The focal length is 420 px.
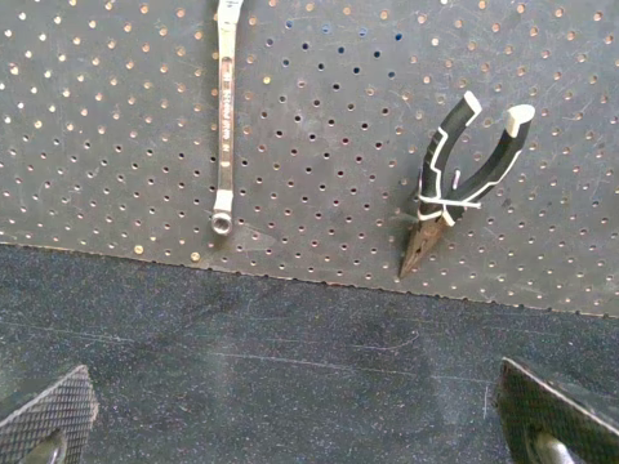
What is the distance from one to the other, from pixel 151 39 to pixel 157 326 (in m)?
0.214

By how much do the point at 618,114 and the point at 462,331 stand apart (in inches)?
7.82

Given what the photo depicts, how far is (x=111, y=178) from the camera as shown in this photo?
34.3cm

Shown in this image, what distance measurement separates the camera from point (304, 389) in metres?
0.281

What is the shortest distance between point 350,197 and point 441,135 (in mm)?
94

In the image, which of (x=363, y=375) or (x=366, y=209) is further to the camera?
(x=366, y=209)

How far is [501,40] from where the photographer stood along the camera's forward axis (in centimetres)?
29.6

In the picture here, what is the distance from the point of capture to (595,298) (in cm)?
38.5

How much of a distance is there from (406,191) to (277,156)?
0.355 ft

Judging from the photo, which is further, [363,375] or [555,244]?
[555,244]

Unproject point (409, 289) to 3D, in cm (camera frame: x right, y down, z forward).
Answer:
(9.0, 5.2, 38.5)

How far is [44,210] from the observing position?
0.358 m

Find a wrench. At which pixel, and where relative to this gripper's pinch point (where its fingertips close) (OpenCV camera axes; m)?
[225,116], offset (-0.057, -0.122, 0.211)

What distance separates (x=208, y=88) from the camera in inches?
12.24

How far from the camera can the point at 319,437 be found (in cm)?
25.2

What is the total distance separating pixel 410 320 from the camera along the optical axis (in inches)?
13.96

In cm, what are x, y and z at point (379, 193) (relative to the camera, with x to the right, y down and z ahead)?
(5.7, -3.1, 34.6)

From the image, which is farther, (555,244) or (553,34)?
(555,244)
